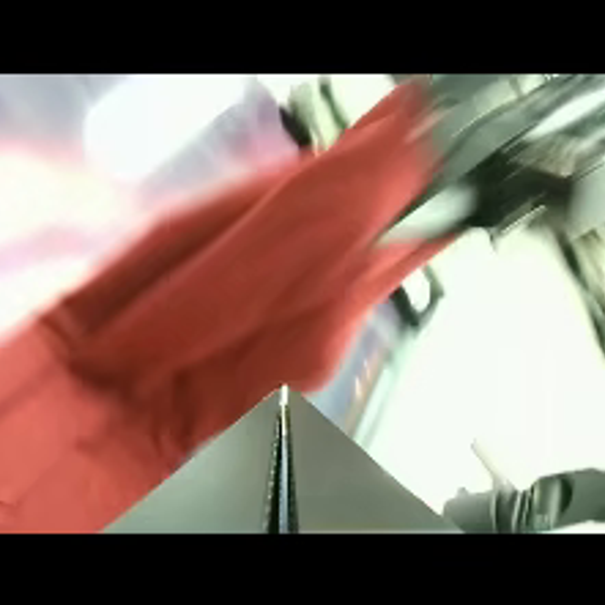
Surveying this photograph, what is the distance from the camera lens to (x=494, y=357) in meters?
1.036

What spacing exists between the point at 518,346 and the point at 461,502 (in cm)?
42.0

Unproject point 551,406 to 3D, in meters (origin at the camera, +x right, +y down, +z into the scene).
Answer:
(0.417, 0.175, 1.114)

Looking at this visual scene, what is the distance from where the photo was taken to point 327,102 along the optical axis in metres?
0.798

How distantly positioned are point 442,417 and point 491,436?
0.373 ft

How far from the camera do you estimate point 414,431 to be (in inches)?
32.30

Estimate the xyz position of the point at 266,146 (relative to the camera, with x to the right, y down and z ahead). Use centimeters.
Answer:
(-4.1, -17.9, 75.7)

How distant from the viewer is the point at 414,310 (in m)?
0.881

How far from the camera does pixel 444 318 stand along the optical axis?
966 mm

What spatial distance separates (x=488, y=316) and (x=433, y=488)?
363 mm

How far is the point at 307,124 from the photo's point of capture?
79.0 cm

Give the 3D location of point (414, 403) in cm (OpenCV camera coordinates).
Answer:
(14.3, 12.9, 84.1)

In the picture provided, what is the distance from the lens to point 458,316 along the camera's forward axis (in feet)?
3.269

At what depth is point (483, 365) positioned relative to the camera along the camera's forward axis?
100.3 centimetres

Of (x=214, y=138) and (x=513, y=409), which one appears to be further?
(x=513, y=409)

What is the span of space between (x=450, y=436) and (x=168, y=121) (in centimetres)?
53.1

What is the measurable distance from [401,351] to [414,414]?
0.083 m

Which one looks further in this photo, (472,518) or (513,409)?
(513,409)

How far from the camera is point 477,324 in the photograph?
3.390 ft

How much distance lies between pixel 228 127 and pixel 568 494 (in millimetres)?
541
